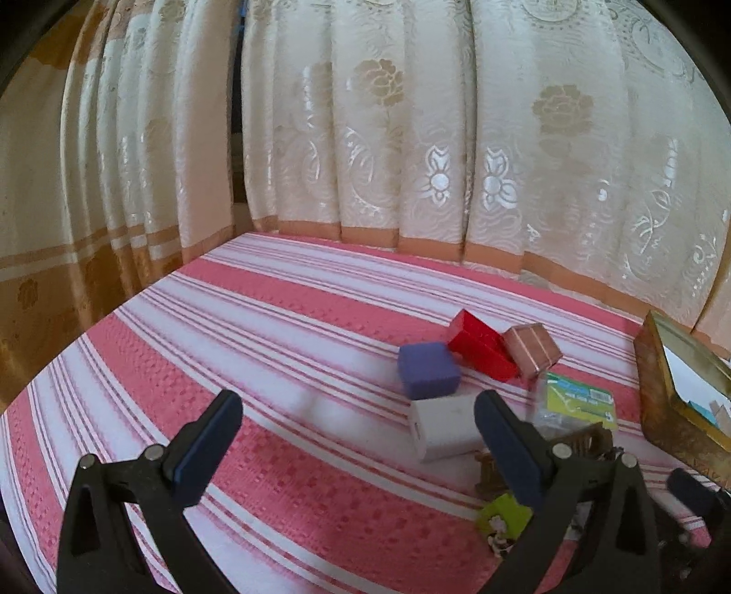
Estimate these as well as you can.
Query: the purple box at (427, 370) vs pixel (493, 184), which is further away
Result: Pixel (493, 184), it's more distant.
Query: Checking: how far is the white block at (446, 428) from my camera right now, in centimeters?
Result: 14.9 cm.
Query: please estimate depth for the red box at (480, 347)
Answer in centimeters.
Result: The depth is 19.1 cm.
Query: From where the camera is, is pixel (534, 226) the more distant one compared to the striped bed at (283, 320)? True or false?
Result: True
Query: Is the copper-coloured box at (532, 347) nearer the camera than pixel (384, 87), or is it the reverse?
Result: The copper-coloured box at (532, 347) is closest.
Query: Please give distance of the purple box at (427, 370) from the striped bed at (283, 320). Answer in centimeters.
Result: Estimated: 15.1 cm.
